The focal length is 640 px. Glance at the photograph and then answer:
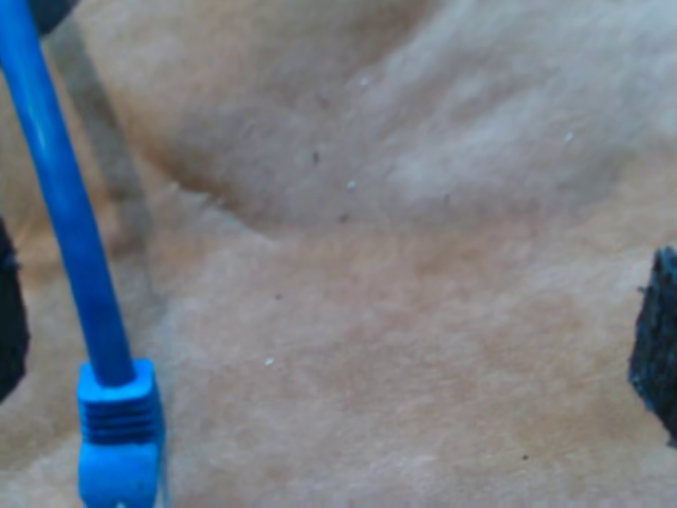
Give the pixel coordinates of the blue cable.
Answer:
(65, 201)

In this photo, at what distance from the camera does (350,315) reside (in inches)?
4.93

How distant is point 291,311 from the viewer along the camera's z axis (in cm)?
12.5

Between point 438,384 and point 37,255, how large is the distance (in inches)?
3.14

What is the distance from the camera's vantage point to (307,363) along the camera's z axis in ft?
0.418

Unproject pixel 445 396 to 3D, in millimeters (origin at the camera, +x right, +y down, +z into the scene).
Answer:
(20, 29, 129)

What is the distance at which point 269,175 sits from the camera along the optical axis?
11.9 cm

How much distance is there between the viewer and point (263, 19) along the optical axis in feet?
0.369

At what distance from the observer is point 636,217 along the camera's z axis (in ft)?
0.401

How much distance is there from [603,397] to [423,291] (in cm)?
4.2

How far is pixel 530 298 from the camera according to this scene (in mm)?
125

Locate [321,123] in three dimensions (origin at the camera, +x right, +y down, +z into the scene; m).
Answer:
(-0.005, -0.023, 0.117)

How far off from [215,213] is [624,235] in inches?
3.05

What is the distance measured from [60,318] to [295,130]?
57 mm

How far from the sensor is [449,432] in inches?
5.14
